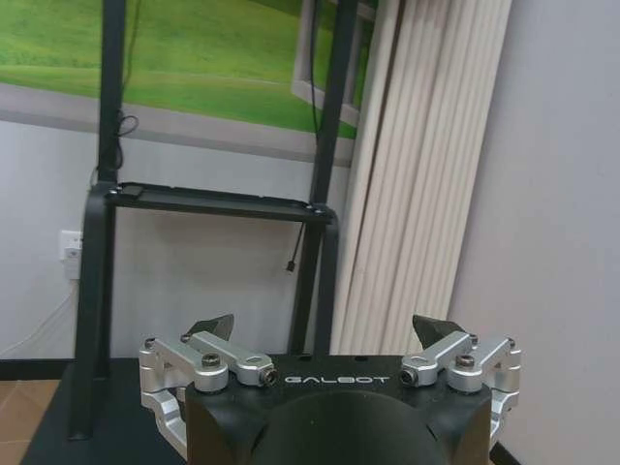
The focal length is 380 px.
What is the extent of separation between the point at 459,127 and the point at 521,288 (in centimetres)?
45.8

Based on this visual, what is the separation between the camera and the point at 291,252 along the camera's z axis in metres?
1.16

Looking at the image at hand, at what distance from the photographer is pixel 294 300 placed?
1200 mm

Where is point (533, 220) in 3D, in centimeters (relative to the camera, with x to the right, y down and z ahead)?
(57.2, -3.6, 94.5)

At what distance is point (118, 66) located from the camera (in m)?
0.80

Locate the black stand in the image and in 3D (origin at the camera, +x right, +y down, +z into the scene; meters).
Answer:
(97, 241), at (-0.418, 0.014, 0.756)

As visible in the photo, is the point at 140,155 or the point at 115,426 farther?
the point at 140,155

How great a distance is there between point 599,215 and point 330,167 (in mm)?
610

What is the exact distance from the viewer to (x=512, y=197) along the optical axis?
1.01 meters

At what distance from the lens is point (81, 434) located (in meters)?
0.77

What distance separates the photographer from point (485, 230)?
1091 mm

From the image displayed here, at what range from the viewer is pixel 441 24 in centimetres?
96.5

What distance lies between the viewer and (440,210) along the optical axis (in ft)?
3.56

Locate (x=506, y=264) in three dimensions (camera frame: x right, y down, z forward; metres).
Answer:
(0.540, 0.081, 1.015)

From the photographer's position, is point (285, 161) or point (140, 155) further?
point (285, 161)

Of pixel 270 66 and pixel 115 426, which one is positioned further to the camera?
pixel 270 66

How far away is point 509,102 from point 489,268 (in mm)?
465

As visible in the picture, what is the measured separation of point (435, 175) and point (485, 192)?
0.17m
